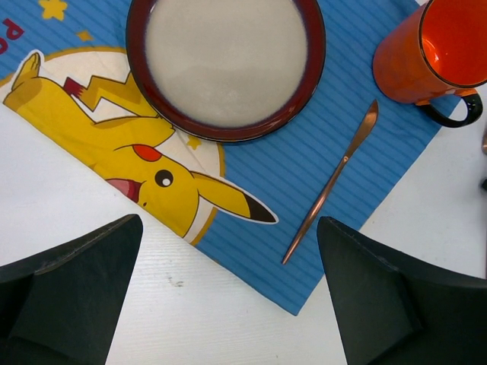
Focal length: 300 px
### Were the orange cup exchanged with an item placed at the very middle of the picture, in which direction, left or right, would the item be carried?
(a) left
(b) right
(b) right

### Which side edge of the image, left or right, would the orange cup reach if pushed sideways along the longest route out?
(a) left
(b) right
(a) left

